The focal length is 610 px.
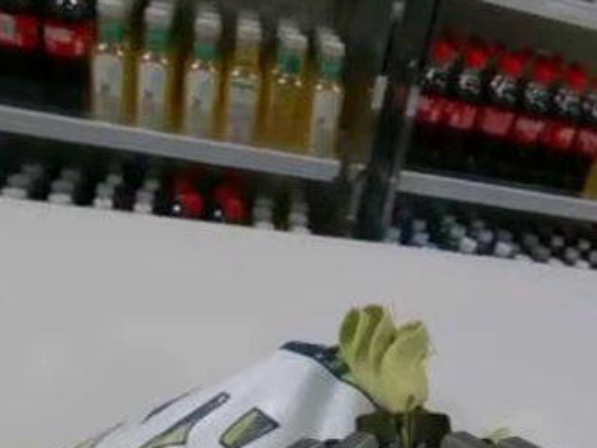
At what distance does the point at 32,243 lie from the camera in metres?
0.508

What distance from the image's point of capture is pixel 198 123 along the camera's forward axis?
3.535 ft

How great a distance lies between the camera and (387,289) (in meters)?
0.542

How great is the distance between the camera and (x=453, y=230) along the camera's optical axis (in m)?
1.273

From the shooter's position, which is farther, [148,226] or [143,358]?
[148,226]

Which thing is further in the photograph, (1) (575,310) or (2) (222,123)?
(2) (222,123)

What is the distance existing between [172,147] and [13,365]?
720 mm

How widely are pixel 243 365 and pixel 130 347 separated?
0.243 feet

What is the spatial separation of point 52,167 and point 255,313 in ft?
2.987

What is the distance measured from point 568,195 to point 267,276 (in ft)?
2.897

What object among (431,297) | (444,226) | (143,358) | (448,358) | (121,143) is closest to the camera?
(143,358)

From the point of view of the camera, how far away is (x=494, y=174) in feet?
3.865

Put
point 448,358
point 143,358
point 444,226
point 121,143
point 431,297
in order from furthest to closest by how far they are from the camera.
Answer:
point 444,226 → point 121,143 → point 431,297 → point 448,358 → point 143,358

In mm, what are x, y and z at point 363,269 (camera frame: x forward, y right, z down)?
(573, 62, 43)

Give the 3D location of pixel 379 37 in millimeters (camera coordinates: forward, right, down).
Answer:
(985, 132, -293)

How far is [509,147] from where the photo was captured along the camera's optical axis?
1.156 m

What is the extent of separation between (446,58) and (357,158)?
9.76 inches

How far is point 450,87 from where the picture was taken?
1.106 meters

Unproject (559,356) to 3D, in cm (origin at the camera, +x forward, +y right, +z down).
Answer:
(49.2, 22.2, 11.2)

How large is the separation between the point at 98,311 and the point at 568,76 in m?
1.020

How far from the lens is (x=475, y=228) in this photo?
131.4 cm

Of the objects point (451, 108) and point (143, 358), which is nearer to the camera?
point (143, 358)

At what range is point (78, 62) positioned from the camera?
1029 millimetres
